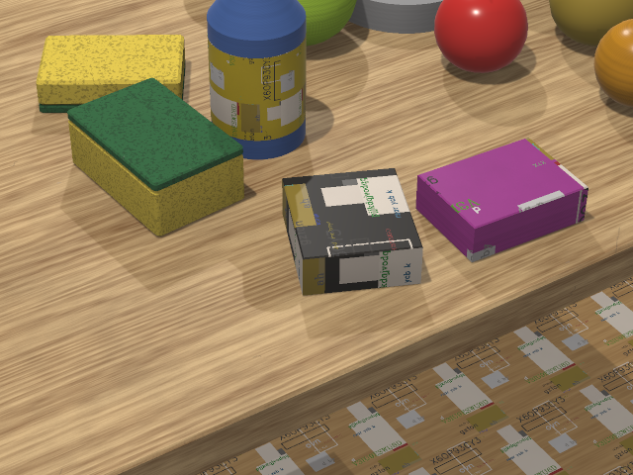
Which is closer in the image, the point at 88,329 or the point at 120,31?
the point at 88,329

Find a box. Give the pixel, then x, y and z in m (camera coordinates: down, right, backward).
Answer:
[351,232], at (-0.003, 0.021, -0.895)

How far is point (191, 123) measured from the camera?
0.961 metres

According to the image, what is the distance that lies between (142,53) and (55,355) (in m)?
0.282

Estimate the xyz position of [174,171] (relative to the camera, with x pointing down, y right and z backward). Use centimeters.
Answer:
(-3.9, -8.5, -92.0)

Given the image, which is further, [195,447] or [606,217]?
[606,217]

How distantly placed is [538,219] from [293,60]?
18.4 centimetres

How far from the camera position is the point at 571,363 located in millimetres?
2236

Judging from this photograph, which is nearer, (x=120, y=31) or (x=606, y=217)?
(x=606, y=217)

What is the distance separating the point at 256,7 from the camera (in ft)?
3.100

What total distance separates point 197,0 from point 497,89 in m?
0.250

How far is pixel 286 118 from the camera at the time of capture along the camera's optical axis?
0.989 meters

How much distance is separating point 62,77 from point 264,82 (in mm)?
153

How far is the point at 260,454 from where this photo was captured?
208.8cm

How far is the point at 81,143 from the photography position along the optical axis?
971 millimetres

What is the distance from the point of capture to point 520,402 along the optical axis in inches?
85.49

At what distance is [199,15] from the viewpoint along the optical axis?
1148mm

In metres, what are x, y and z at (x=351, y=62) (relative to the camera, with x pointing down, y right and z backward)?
(-0.125, 0.025, -1.097)
